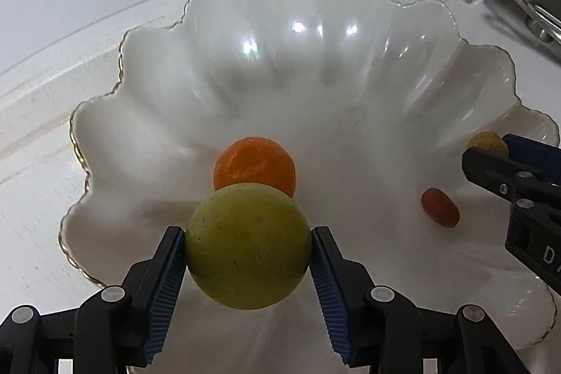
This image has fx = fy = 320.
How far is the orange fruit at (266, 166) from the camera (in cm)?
17.2
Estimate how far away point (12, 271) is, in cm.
17.5
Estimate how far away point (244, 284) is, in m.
0.09
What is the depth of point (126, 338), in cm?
6.1
